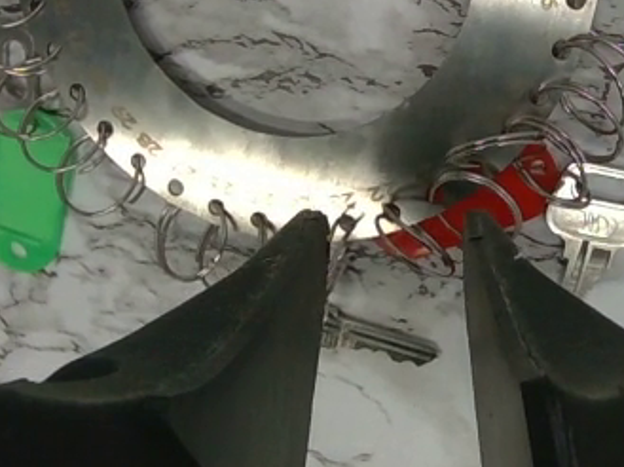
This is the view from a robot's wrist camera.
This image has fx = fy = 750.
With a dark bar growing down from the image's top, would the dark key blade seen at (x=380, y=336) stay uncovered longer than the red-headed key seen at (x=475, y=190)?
yes

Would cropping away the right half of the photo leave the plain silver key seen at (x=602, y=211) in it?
no

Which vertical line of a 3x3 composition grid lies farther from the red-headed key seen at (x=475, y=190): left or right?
left

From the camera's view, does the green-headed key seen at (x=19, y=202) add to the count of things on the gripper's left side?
yes

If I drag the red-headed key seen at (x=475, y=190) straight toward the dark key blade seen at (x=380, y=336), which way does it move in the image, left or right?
left

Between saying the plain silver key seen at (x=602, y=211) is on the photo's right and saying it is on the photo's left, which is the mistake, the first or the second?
the second

